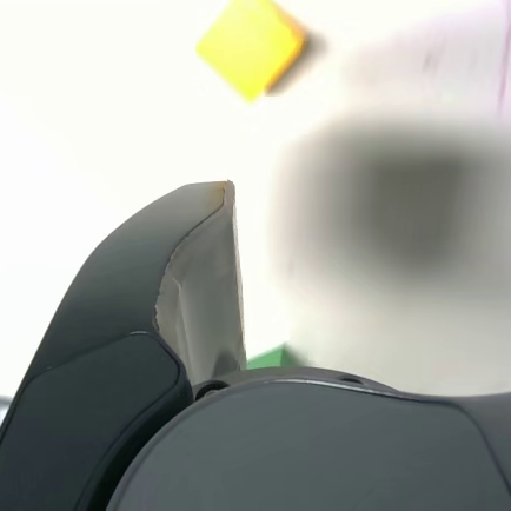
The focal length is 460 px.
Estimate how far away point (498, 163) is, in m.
0.254
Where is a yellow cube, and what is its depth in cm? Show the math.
Location: (254, 40)
Edge pixels: (222, 76), (281, 10)
Apparent span = √((281 − 222)² + (76 − 10)²) = 89 px
Actual span ≈ 4.4 cm
Depth = focal length × actual span ÷ apparent span = 460 × 4.4 ÷ 89 = 22.7 cm
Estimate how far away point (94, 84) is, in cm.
28.1
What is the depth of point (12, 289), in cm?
36.8
